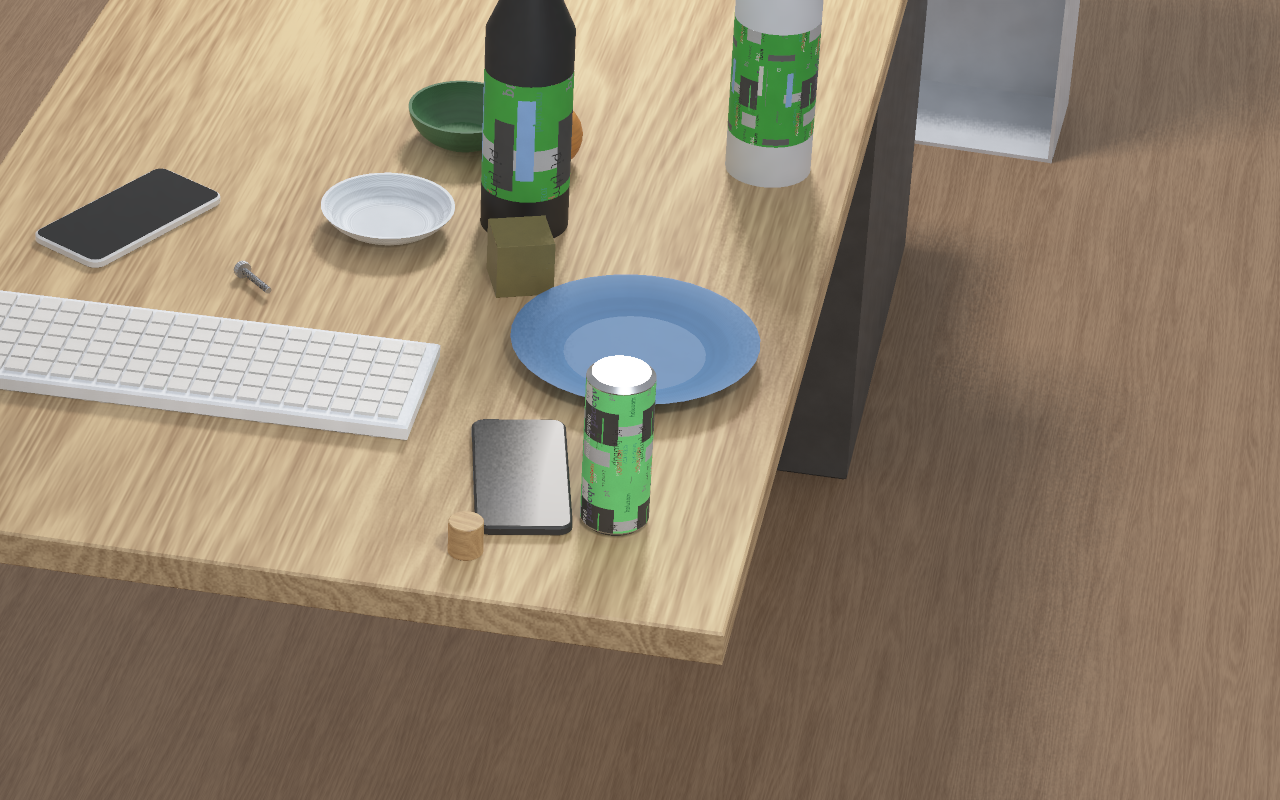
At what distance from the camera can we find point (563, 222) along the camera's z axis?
11.366 feet

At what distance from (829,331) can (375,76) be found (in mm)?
883

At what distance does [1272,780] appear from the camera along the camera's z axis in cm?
409.0

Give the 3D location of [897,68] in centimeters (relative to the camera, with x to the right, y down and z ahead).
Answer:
(28.5, -36.6, 446.3)

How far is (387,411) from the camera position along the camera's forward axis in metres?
3.184

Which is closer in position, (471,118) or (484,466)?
(484,466)

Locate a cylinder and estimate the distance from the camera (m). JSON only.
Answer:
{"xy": [465, 536], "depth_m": 3.030}

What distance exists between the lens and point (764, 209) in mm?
3520

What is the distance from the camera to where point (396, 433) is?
10.419 feet

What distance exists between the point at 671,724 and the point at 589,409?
3.749ft

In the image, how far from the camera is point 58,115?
3607 mm

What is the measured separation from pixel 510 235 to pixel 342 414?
26.6cm

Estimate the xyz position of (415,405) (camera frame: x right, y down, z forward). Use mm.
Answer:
(-178, 4, 3201)

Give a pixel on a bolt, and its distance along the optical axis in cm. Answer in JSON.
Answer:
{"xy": [245, 272], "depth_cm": 337.2}

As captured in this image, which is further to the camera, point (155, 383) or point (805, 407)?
point (805, 407)

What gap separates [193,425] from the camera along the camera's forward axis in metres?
3.185

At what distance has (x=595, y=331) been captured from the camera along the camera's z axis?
332.6 cm

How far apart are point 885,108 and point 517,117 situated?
1050mm

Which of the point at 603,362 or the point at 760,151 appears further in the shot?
the point at 760,151
